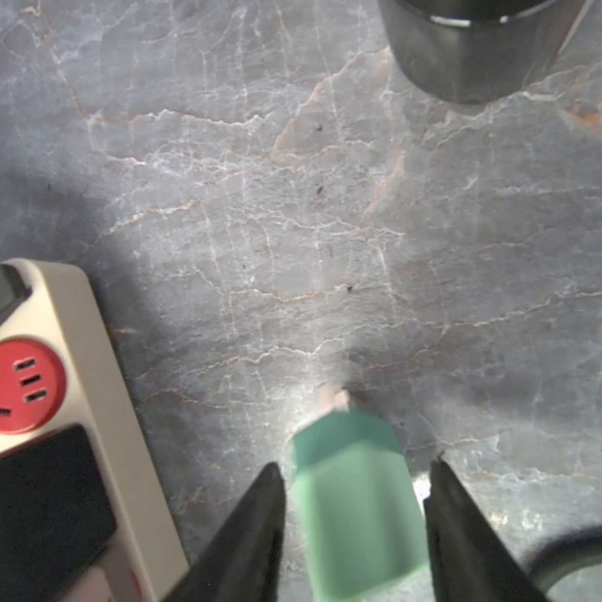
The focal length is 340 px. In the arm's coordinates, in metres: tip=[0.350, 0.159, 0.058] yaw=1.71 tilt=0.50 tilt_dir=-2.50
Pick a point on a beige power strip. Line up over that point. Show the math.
Beige power strip: pixel (57, 318)
Spot straight below the gripper: (383, 418)
Offset right in the picture ≈ -0.135 m
Offset up in the picture ≈ 0.039 m
Picture right, in the arm's axes = (cos(yaw), sin(yaw)) = (cos(1.71), sin(1.71)) = (-0.139, 0.990)
Picture up, in the arm's axes = (-sin(yaw), cos(yaw)) = (-0.990, -0.139)
Move = offset right × picture right + offset up × picture up = -0.135 × (-0.139, 0.990) + 0.039 × (-0.990, -0.139) = (-0.020, -0.139) m
Goal = tip + move = (0.350, 0.159) + (-0.020, -0.139) = (0.330, 0.020) m
Length of the move = √((-0.020)² + (-0.139)²) = 0.140 m
Lined up before the move (within 0.02 m)? 0.140 ≥ 0.02, so no
